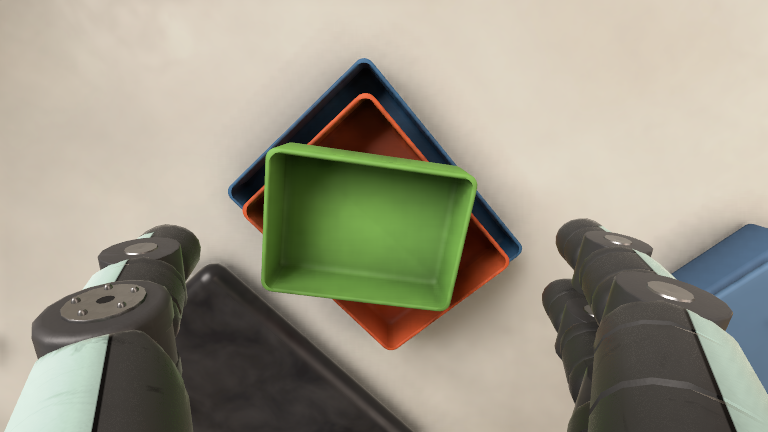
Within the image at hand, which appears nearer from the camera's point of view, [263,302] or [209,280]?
[209,280]

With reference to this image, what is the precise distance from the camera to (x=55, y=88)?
0.267 metres

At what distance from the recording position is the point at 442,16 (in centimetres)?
25.5

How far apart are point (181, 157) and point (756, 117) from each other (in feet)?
1.611

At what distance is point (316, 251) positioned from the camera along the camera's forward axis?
0.768 ft

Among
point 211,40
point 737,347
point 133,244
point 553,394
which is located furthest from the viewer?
point 553,394

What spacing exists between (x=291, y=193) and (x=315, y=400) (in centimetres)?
22.5

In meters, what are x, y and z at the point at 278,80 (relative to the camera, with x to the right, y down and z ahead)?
(-0.085, -0.109, 0.268)

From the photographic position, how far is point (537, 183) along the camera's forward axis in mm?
296

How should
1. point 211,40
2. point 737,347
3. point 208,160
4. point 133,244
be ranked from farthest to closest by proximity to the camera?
point 208,160 → point 211,40 → point 133,244 → point 737,347

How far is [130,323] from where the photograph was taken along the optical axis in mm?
77

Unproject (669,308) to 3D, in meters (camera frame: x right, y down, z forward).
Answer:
(0.063, 0.020, 0.073)

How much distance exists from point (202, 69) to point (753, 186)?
488 millimetres

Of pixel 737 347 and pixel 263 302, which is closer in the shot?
pixel 737 347

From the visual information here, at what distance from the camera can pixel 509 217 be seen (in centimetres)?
30.5

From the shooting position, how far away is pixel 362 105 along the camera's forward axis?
0.237m

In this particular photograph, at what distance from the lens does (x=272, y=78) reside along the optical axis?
0.877 ft

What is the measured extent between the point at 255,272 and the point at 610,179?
0.338m

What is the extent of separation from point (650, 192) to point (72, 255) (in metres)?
0.536

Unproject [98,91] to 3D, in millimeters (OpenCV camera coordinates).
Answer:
(-231, -101, 268)

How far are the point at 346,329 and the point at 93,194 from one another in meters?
0.261

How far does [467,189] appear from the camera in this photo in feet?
0.649

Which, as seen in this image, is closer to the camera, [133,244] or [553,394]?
[133,244]
